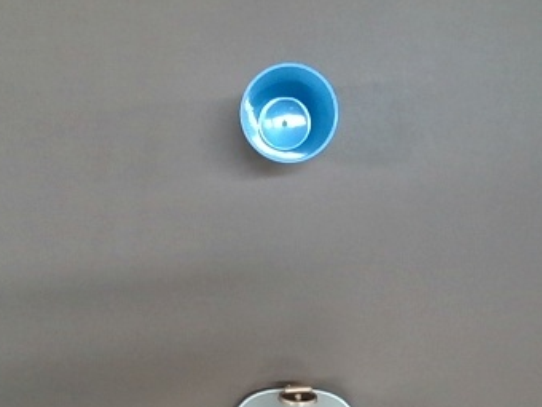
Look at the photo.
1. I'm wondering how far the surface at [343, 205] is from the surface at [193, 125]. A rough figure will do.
It comes to 7 inches.
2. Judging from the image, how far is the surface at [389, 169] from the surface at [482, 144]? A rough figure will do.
Best guess: 4 inches.
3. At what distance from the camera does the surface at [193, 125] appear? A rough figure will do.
I'd say 25 inches.
